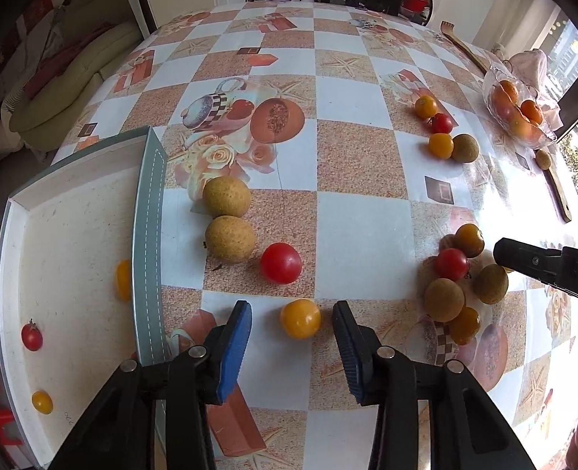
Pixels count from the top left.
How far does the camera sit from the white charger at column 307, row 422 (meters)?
no white charger visible
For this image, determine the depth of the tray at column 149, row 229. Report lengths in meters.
0.121
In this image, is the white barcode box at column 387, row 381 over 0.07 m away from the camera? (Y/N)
no white barcode box in view
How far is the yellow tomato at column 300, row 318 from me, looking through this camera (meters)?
0.109
